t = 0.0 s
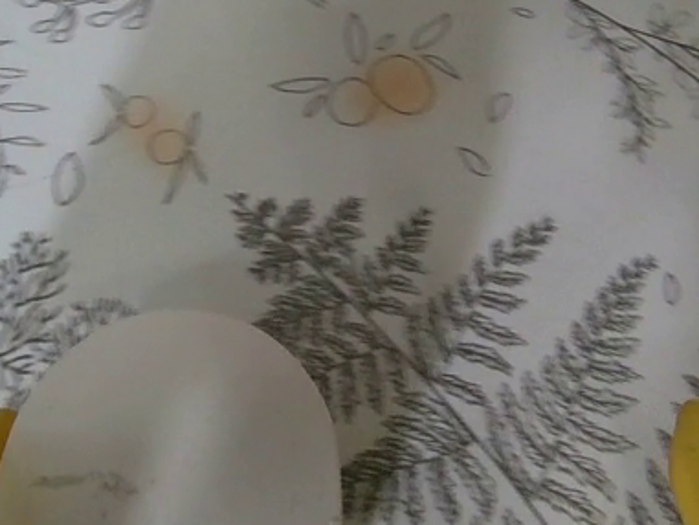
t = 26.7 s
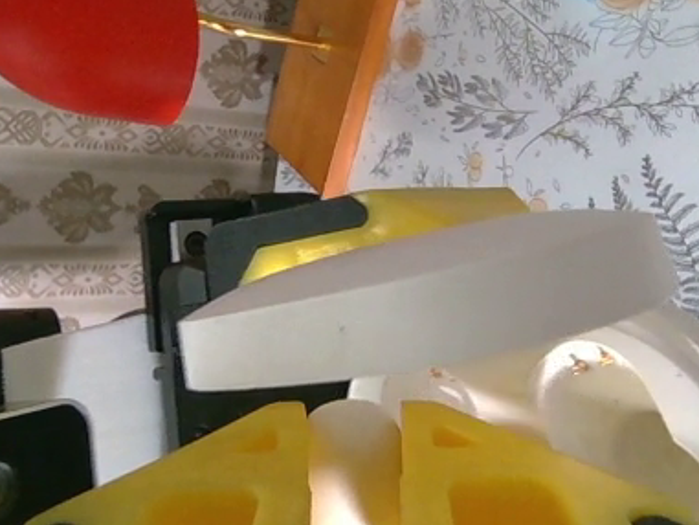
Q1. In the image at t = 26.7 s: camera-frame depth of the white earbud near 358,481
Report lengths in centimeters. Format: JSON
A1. {"answer_cm": 8.6}

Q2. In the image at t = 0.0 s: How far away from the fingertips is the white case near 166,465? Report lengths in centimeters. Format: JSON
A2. {"answer_cm": 2.4}

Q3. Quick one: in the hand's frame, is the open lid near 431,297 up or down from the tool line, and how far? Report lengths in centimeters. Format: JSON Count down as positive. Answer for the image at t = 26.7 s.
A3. {"down_cm": -2.0}

